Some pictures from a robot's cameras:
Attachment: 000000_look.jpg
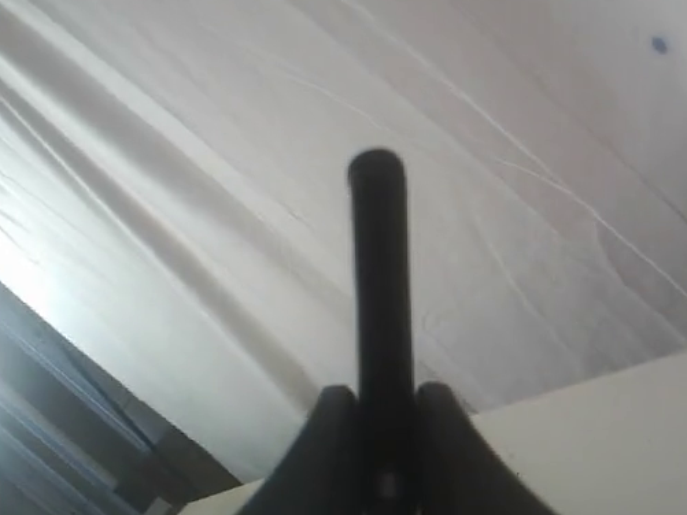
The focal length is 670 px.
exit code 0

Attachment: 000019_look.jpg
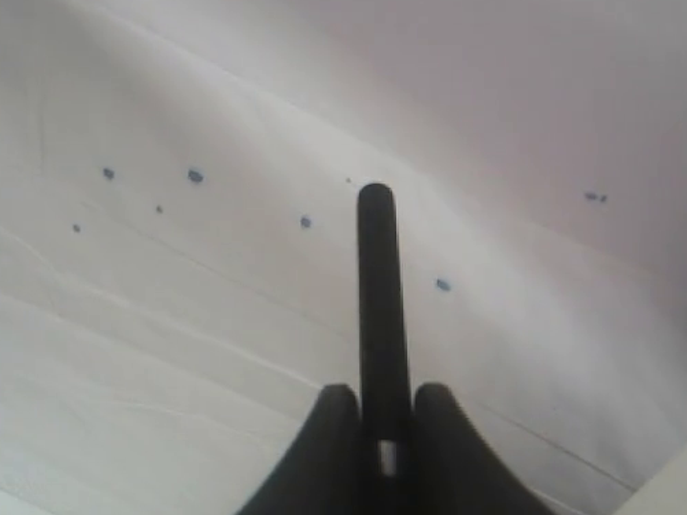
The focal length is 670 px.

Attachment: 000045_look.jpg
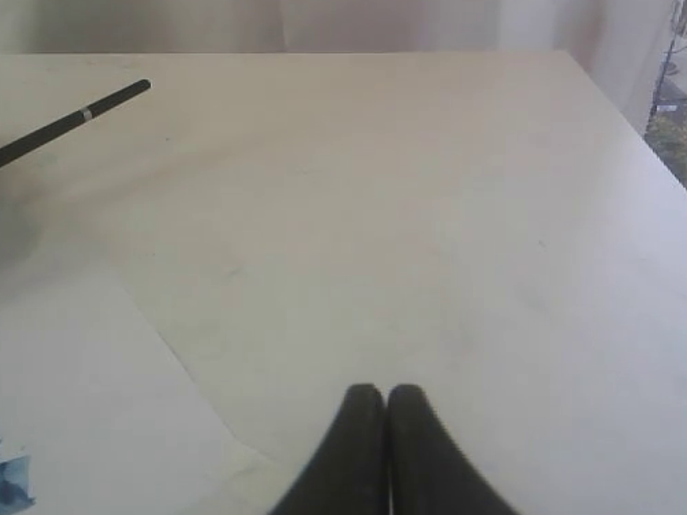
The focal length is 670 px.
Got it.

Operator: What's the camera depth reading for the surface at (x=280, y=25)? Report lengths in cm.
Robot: 76.8 centimeters.
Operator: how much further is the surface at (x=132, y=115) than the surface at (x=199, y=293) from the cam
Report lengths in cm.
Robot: 19.4 centimeters.
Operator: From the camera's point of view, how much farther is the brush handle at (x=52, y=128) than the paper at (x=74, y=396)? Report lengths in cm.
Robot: 14.7 centimeters.
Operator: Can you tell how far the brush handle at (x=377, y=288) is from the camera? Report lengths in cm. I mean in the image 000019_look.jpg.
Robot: 12.8 centimeters.
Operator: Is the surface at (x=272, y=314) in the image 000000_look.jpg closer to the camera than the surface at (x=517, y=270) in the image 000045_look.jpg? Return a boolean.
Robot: False
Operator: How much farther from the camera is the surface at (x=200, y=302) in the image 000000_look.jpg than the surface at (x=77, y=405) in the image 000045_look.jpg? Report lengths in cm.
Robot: 91.9 centimeters.
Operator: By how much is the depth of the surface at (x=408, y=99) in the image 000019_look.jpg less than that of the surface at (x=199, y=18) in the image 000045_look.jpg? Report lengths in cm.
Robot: 36.8 centimeters.
